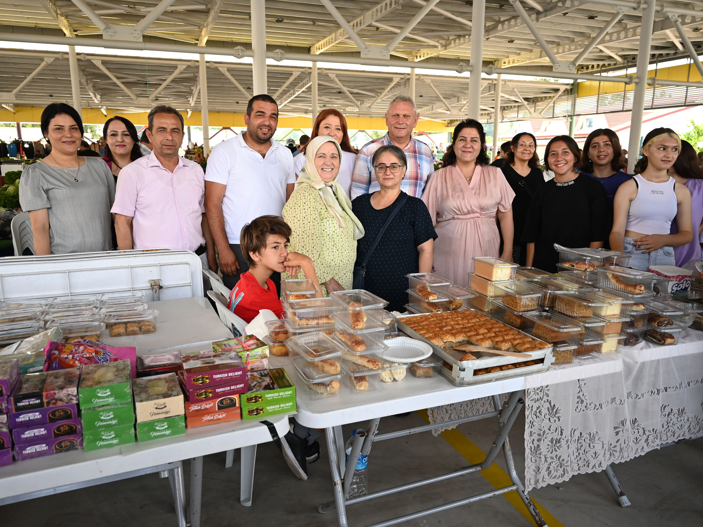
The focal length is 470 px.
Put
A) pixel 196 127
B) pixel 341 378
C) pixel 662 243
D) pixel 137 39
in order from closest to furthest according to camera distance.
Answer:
pixel 341 378
pixel 662 243
pixel 137 39
pixel 196 127

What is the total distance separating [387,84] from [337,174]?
16.9 m

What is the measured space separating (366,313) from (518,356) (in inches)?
23.4

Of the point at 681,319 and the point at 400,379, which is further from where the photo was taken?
the point at 681,319

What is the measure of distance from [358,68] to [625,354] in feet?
51.1

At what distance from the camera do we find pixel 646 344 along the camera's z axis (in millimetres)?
2125

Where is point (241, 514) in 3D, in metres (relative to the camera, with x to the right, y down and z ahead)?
(-0.56, 1.28, 2.41)

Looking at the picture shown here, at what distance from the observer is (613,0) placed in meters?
8.52

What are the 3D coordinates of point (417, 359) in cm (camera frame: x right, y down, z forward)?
(24, 35, 173)

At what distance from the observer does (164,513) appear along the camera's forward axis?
7.92 feet

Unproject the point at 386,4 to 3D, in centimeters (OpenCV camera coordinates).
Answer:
(73, -531, 966)

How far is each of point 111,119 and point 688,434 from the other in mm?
4284

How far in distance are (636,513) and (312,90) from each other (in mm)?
12621

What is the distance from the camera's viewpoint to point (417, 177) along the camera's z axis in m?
3.49

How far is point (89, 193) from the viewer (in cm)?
300

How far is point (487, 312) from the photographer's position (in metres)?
2.25

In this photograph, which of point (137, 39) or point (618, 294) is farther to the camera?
point (137, 39)

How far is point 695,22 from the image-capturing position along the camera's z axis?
33.8 ft

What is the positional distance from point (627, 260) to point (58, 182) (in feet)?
10.8

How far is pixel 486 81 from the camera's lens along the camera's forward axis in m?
19.1

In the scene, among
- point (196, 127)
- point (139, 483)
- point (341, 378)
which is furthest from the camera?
point (196, 127)

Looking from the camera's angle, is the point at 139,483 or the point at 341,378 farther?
the point at 139,483

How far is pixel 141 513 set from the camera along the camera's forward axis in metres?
2.41
